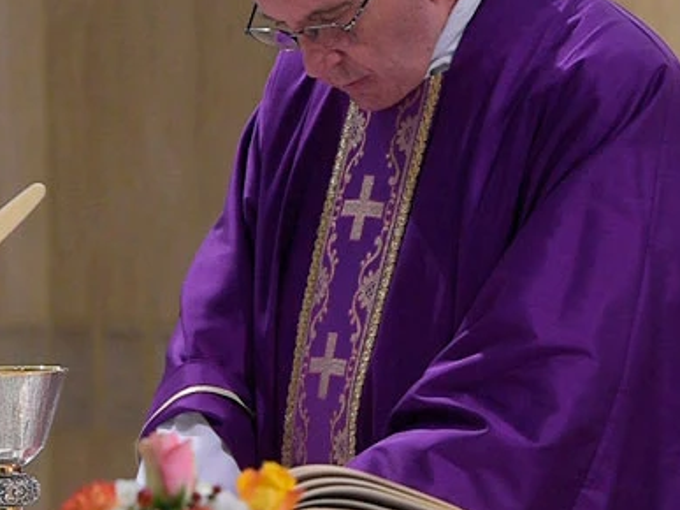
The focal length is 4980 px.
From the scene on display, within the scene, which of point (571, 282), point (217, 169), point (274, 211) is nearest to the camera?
point (571, 282)

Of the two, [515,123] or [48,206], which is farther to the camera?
[48,206]

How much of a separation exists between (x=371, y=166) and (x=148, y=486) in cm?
417

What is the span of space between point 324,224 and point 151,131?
6.23 meters

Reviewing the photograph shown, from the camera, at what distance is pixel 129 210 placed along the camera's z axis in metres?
14.6

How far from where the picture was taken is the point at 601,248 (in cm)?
715

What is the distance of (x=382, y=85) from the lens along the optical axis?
792cm

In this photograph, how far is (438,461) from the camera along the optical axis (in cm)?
663

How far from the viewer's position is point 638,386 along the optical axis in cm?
722

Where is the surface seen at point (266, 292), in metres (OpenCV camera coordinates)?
(-0.12, 0.06, 8.31)

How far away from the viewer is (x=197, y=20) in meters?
14.2

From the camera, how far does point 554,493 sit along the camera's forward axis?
274 inches

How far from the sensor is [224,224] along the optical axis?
8516 mm

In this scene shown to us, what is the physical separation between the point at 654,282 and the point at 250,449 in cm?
93

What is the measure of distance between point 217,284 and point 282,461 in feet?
1.60

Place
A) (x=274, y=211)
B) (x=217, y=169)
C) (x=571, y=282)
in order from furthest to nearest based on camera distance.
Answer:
(x=217, y=169), (x=274, y=211), (x=571, y=282)

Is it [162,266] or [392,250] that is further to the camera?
[162,266]

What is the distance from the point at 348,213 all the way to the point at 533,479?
1409mm

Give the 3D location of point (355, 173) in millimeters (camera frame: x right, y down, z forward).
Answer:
(26, -134, 8179)

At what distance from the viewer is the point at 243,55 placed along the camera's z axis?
45.7 ft

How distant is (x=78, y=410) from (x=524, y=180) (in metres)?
7.27

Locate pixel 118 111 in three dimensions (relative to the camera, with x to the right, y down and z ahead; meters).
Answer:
(-0.65, -0.42, 14.59)
